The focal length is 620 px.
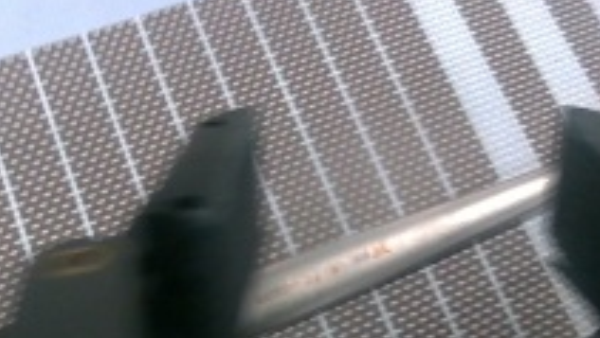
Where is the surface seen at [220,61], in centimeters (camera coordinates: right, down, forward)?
(-1.8, -2.5, 15.0)

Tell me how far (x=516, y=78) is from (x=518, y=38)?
1.1 centimetres

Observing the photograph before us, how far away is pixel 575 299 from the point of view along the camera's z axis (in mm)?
130

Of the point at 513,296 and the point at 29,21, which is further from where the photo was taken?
the point at 29,21

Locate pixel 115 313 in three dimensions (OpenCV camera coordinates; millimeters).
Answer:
(-20, 16, 70)

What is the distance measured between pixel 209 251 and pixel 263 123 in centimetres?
6.5

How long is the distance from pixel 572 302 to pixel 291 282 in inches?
2.47

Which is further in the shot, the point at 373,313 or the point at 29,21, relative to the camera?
the point at 29,21

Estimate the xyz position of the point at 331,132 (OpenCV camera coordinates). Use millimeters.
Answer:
(8, -8, 144)

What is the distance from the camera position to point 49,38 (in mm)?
153

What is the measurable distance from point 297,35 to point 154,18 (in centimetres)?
3.4

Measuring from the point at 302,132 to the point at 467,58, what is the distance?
0.148ft

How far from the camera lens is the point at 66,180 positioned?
0.462 ft

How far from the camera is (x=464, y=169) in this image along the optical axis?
0.141 metres

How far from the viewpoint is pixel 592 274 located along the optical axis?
9.1cm

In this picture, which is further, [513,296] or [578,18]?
[578,18]

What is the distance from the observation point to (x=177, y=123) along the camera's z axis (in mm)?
145

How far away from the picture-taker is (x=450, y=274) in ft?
0.435

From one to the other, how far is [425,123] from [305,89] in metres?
0.029

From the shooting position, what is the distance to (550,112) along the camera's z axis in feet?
0.477

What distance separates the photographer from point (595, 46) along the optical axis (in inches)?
5.96
